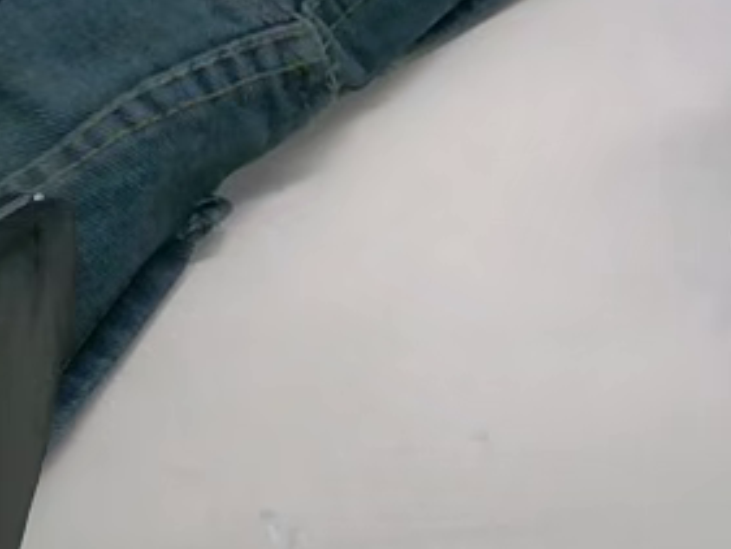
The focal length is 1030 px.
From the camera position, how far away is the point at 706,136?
0.906ft

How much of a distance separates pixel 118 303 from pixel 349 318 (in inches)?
1.97

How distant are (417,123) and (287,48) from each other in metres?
0.04

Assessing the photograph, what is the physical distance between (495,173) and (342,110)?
0.04 metres

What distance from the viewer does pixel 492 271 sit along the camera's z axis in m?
0.24

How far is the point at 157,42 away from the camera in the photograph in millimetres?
233

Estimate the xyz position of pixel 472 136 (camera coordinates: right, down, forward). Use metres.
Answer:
(0.027, -0.036, 0.267)

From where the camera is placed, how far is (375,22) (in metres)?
0.27

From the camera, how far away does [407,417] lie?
0.693 ft

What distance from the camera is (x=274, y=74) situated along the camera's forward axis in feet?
0.79

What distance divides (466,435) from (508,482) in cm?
1.3

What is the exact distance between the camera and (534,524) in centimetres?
20.0

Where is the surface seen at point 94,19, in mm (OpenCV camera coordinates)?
(-64, -59, 234)

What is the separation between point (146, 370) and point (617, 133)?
140mm

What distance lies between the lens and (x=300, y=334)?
0.22 m

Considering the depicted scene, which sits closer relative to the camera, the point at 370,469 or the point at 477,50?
the point at 370,469

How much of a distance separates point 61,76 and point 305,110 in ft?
0.19

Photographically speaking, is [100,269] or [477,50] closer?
[100,269]

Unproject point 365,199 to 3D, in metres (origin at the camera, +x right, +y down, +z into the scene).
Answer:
(-0.001, -0.018, 0.249)

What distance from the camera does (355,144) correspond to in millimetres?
260
